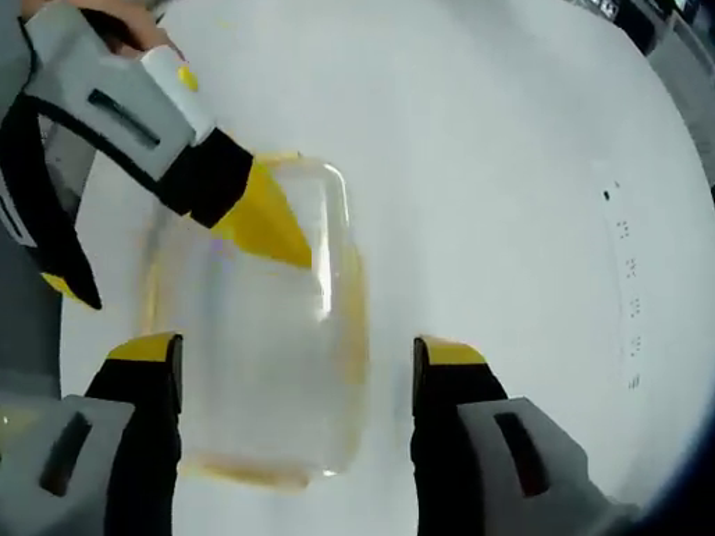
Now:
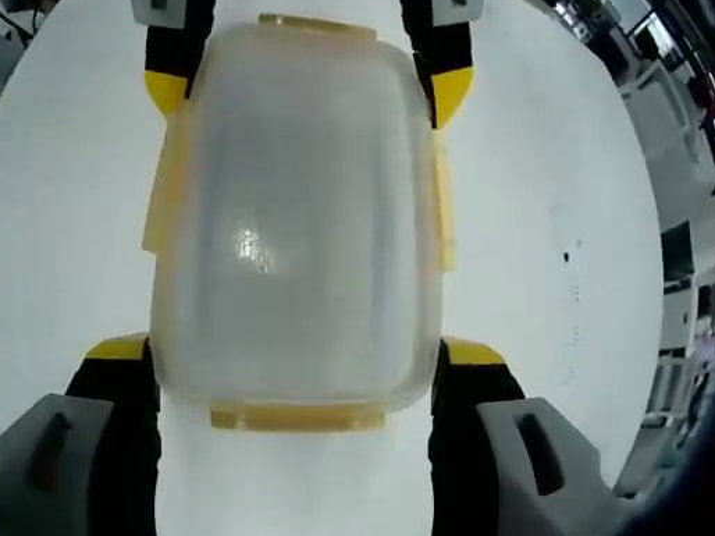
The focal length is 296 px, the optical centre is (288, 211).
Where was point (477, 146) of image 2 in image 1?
[506, 112]
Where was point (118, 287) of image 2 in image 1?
hidden
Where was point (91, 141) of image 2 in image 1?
hidden
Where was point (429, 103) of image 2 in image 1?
moved
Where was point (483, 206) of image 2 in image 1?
[519, 155]
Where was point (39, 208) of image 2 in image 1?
hidden
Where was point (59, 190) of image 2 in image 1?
hidden
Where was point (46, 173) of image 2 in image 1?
hidden
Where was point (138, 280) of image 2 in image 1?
hidden
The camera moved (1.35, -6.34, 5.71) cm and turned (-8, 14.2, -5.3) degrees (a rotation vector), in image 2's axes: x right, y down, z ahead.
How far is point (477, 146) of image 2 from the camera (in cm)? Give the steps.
Match in image 1: (506, 112)
Lens distortion: too large to triangulate
Depth by eye ≈ 20.7 cm
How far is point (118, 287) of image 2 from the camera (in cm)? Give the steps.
Match in image 1: hidden, so can't triangulate
Depth by eye ≈ 15.6 cm
